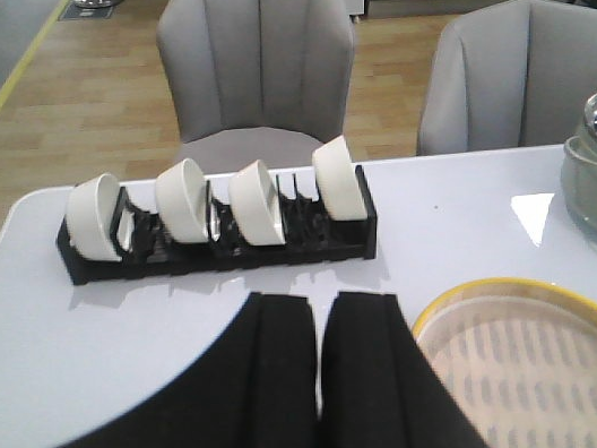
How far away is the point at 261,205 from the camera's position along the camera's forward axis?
2.259ft

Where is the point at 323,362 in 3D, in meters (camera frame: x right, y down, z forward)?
(0.005, 0.026, 0.104)

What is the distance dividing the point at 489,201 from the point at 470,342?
36.5 cm

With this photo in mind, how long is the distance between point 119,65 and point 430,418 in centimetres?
334.0

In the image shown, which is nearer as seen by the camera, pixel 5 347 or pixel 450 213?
pixel 5 347

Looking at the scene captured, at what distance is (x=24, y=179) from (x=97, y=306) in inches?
73.13

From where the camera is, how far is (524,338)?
1.759 feet

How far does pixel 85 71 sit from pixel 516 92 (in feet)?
8.60

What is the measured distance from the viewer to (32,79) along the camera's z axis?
3007 mm

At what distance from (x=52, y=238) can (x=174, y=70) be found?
0.71 metres

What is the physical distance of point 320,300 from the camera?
0.71 m

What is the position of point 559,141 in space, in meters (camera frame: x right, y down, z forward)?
(0.509, -0.160, 1.067)

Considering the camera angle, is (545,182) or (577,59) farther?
(577,59)

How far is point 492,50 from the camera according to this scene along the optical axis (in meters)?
1.02

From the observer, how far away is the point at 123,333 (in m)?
0.68

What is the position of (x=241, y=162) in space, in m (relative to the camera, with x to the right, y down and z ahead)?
(-0.148, -0.160, 1.436)

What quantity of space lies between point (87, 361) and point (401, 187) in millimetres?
510

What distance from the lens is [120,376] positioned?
0.63 m

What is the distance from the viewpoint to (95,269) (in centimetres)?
73.4

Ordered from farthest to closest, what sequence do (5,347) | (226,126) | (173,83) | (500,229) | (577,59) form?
(226,126)
(173,83)
(577,59)
(500,229)
(5,347)

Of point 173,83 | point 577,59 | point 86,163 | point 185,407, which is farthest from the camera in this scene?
point 86,163

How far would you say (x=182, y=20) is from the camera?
1342 millimetres

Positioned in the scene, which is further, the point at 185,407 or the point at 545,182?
the point at 545,182
